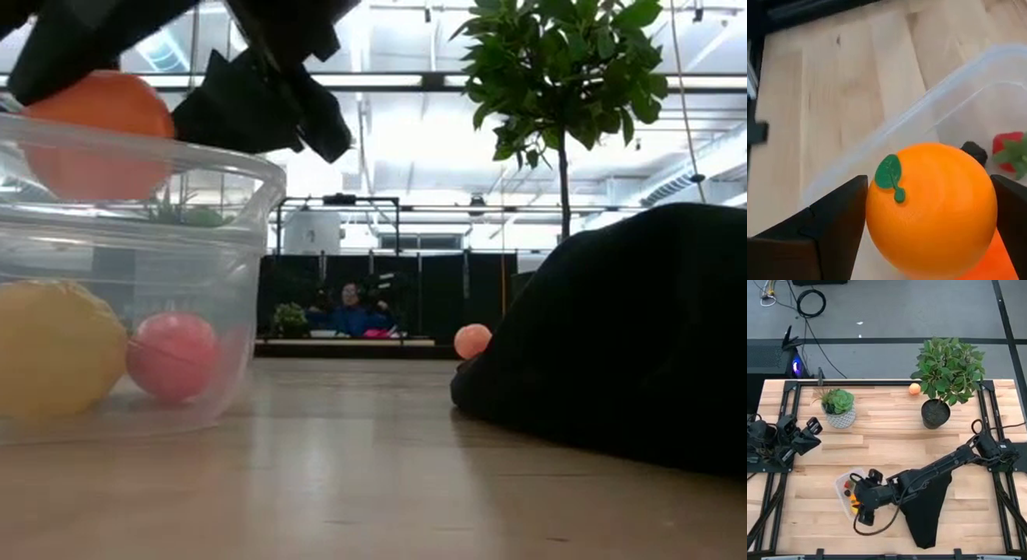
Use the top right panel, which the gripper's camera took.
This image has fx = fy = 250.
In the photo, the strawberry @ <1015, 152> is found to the right of the gripper.
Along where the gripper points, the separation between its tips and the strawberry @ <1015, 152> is 7.4 centimeters.
